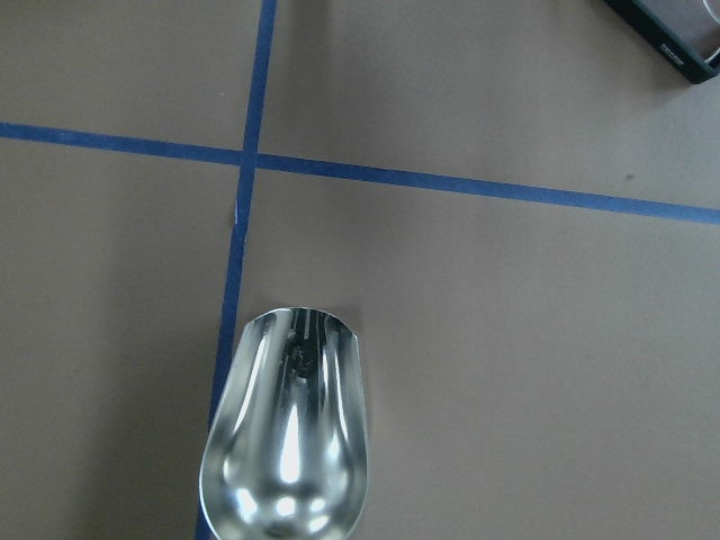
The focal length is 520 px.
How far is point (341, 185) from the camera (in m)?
0.349
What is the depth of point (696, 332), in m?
0.354
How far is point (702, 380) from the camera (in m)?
0.352
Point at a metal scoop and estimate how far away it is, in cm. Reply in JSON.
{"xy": [284, 469], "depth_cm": 31.0}
